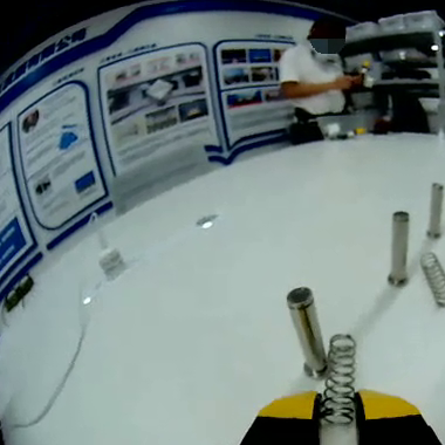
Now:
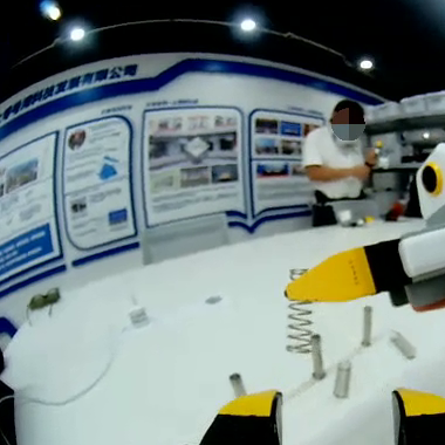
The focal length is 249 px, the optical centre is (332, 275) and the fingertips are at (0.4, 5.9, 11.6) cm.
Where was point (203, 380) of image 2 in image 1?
[206, 313]
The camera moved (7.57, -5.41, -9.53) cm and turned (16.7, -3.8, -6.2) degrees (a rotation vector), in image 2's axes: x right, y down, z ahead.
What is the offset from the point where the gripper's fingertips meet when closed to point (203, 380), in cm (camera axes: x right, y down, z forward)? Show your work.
Same point in image 1: (206, 313)
Lens distortion: too large to triangulate
Estimated depth ≈ 26.3 cm
Right of the camera ≈ -16.3 cm
Down from the camera ≈ 13.2 cm
From the fingertips = (right, down, depth) - fingertips = (-16.3, 13.2, 26.3) - (0.4, 5.9, 11.6) = (-16.7, 7.3, 14.7) cm
Between the fingers? no
